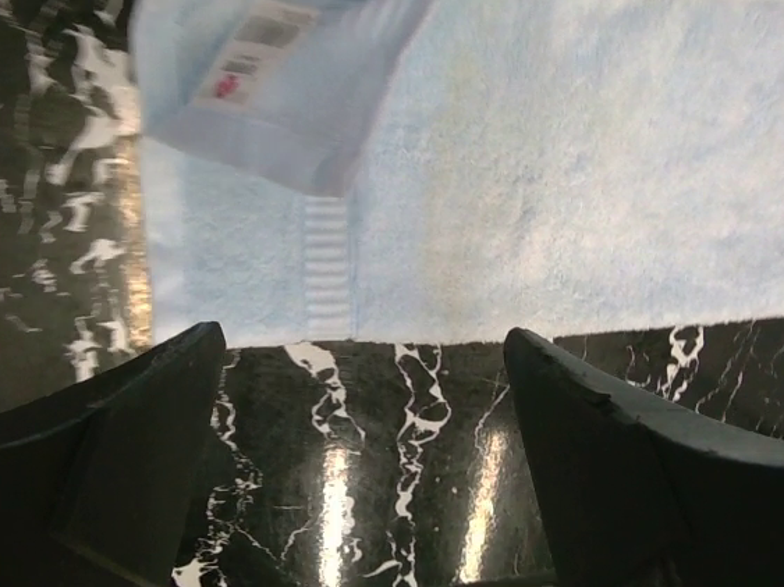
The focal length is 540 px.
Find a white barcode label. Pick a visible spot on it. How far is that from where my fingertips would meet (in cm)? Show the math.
Where the fingertips would meet: pixel (364, 340), depth ≈ 14.9 cm
White barcode label: pixel (272, 28), depth ≈ 20.4 cm
Ahead = object depth − fingertip depth = 20.4 − 14.9 = 5.5 cm
Right of the fingertips ≈ -3.5 cm
Down from the fingertips ≈ -11.0 cm
Straight-line distance = √(ahead² + right² + down²) = √(5.5² + (-3.5)² + (-11.0)²) = 12.8 cm
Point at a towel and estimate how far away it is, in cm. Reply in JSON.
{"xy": [550, 139], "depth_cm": 24.3}
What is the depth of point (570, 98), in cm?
24.0
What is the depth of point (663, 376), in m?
0.319
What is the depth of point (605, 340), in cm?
29.9
